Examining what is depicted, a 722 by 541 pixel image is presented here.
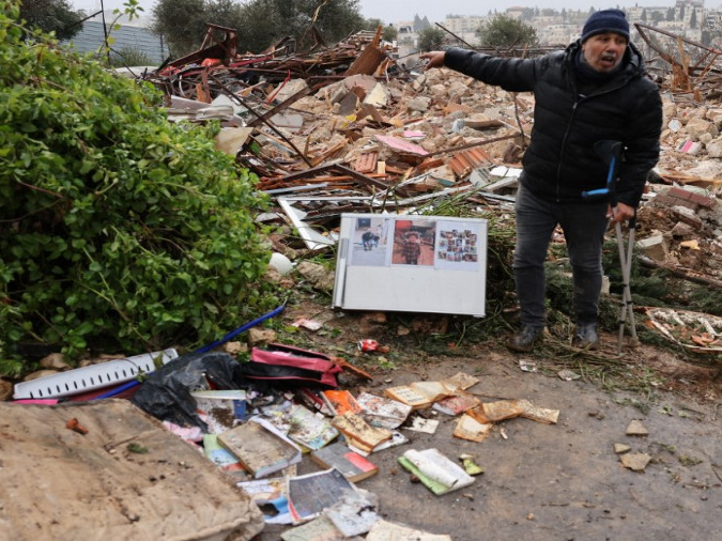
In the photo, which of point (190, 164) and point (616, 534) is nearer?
point (616, 534)

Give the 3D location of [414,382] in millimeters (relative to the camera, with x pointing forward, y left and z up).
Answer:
(3967, -296, -614)

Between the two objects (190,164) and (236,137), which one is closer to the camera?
(190,164)

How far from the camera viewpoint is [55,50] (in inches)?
157

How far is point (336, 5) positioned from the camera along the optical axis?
1156 inches

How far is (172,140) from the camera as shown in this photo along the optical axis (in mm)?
3981

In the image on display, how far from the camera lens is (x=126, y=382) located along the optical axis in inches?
142

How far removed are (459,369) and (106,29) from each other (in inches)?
118

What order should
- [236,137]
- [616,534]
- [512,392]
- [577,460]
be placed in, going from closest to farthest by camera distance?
[616,534] → [577,460] → [512,392] → [236,137]

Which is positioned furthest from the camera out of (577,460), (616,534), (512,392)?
(512,392)

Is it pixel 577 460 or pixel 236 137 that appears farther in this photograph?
pixel 236 137

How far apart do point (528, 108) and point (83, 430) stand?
13.2 metres

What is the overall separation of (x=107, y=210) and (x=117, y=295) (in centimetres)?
42

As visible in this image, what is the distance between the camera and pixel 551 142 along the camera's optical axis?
3.92 m

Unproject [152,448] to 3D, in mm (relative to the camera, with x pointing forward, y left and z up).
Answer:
(2981, 829, -713)

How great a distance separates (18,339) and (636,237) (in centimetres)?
521

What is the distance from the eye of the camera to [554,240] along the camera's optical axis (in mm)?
6295

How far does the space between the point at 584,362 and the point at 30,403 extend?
2.93 metres

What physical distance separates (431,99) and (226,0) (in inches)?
729

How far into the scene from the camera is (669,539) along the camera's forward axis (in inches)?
107

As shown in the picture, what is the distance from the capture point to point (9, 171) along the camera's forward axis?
327 centimetres

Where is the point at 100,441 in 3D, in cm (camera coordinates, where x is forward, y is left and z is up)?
(298, 103, -68)

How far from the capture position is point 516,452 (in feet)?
11.0
